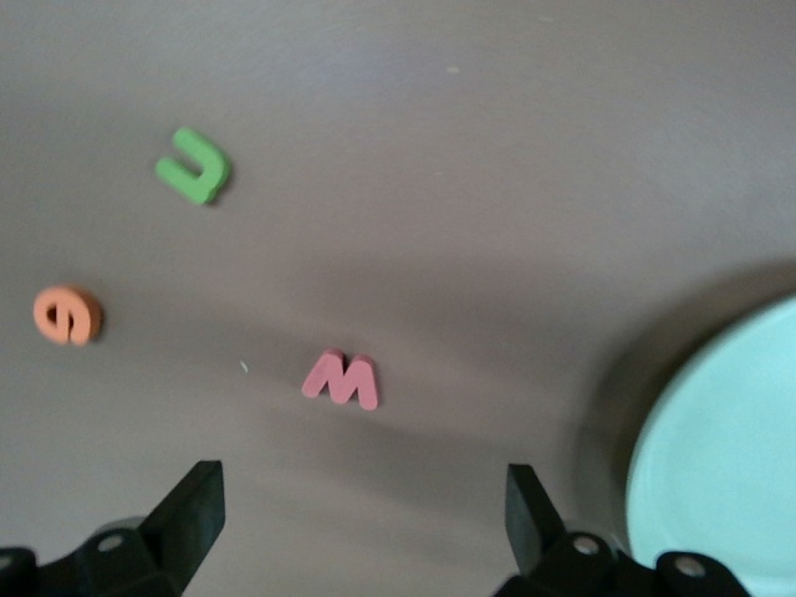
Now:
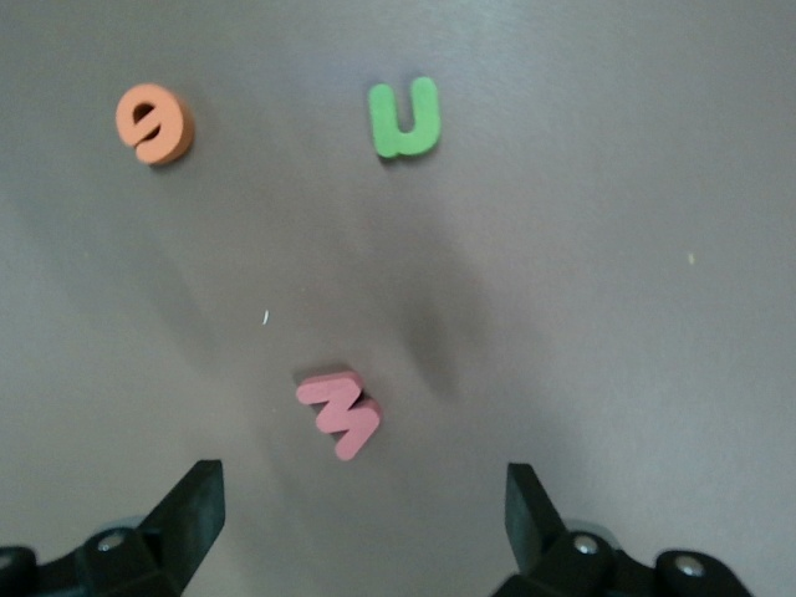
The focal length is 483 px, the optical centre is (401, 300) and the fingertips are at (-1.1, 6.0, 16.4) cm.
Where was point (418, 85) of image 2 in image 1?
[178, 138]
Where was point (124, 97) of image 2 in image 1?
[35, 313]
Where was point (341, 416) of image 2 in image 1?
[344, 382]
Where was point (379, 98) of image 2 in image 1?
[166, 169]
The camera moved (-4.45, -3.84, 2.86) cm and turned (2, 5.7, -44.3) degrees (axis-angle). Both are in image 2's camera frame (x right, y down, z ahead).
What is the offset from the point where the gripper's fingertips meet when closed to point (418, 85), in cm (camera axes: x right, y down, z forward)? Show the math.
In image 1: (178, 138)
Lens distortion: small
Without the rotation = (178, 138) rotated by (-2, -5.7, 44.3) degrees = (304, 21)
Parallax in x = 304 − 418 = -114 px
Pixels from centre = 304 − 401 = -97 px
Depth = (focal length × move right − pixels from centre × move ahead) ÷ parallax = (483 × (-4.45) − (-97) × 2.86) ÷ (-114) = (-2149.35 − (-277.42)) ÷ (-114) = -1871.93 ÷ (-114) = 16.4 cm
Right of the camera = (x − centre x) × depth ÷ focal length = (418 − 401) × 16.4 ÷ 483 = 0.6 cm
Down from the camera = (y − centre y) × depth ÷ focal length = (85 − 300) × 16.4 ÷ 483 = -7.3 cm
From the fingertips = (right, down, depth) − fingertips = (0.6, -7.3, 16.4) − (-1.1, 6.0, 16.4) = (1.7, -13.3, 0.0) cm
Between the fingers? no
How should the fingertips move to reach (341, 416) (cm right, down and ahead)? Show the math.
In image 1: (344, 382)
Lens distortion: small
Without the rotation = (344, 382) rotated by (-2, -5.7, 44.3) degrees = (250, 317)
Parallax in y = 317 − 416 = -99 px
Pixels from centre = 317 − 300 = 17 px
Depth = (focal length × move down − pixels from centre × move ahead) ÷ parallax = (483 × (-3.84) − 17 × 2.86) ÷ (-99) = (-1854.72 − 48.62) ÷ (-99) = -1903.34 ÷ (-99) = 19.2 cm
Right of the camera = (x − centre x) × depth ÷ focal length = (341 − 401) × 19.2 ÷ 483 = -2.4 cm
Down from the camera = (y − centre y) × depth ÷ focal length = (416 − 300) × 19.2 ÷ 483 = 4.6 cm
From the fingertips = (right, down, depth) − fingertips = (-2.4, 4.6, 19.2) − (-1.1, 6.0, 16.4) = (-1.3, -1.4, 2.8) cm
Between the fingers? no
